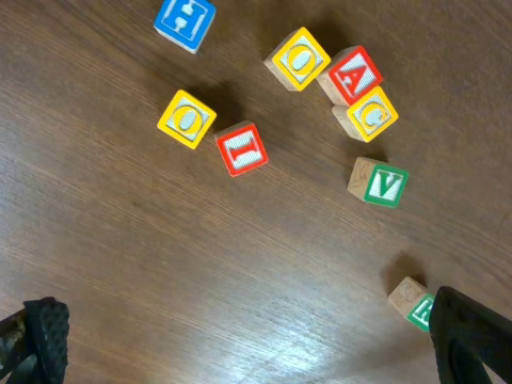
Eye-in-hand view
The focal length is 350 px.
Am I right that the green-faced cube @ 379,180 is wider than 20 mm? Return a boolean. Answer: true
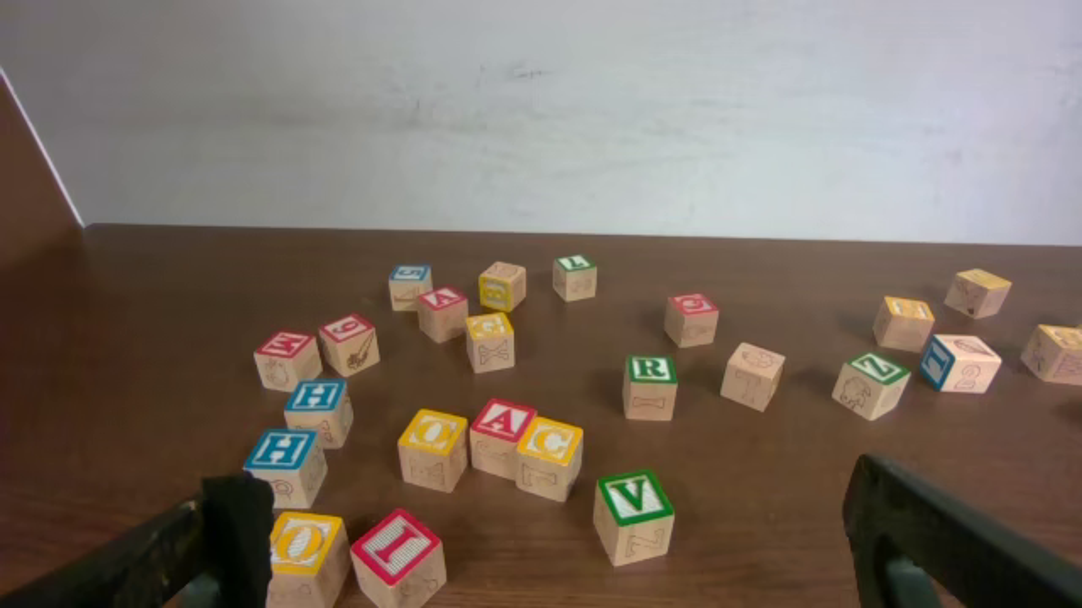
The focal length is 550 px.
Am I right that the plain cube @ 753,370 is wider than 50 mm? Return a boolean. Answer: false
